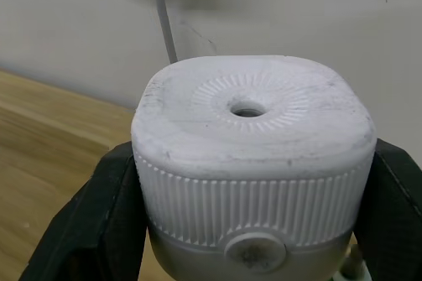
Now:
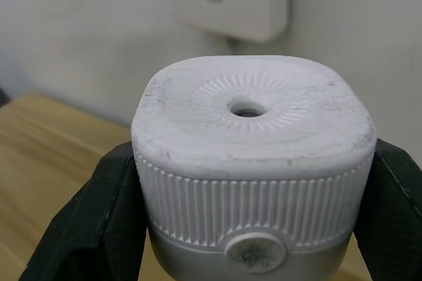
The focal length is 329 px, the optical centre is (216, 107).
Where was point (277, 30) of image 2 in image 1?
out of view
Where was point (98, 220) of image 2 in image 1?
on the gripper
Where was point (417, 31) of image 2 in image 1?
out of view
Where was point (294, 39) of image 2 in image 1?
out of view
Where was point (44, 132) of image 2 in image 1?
out of view
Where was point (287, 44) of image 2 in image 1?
out of view
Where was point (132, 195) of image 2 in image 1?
on the gripper
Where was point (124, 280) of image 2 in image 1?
on the gripper
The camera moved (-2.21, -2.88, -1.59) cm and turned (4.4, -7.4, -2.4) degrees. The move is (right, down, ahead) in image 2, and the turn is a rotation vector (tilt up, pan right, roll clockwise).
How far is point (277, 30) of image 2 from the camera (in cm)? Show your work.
In image 1: out of view, so can't triangulate
Estimated depth ≈ 20.7 cm
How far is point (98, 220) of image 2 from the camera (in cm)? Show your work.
In image 1: it moves with the camera, so can't triangulate
Estimated depth ≈ 6.2 cm
